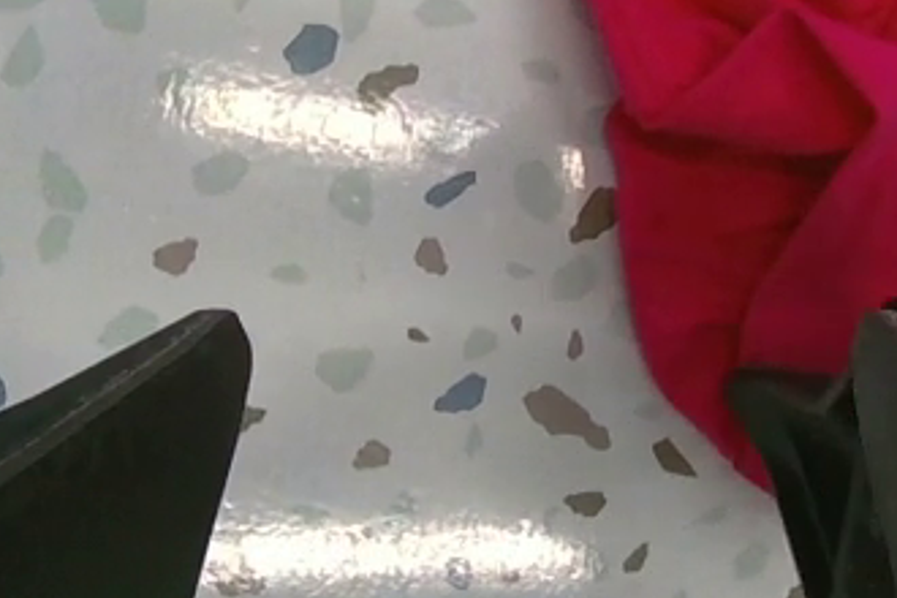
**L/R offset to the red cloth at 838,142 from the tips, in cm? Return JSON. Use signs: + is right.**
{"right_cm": 7.6}

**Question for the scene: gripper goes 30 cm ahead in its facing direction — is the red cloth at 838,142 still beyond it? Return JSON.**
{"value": false}

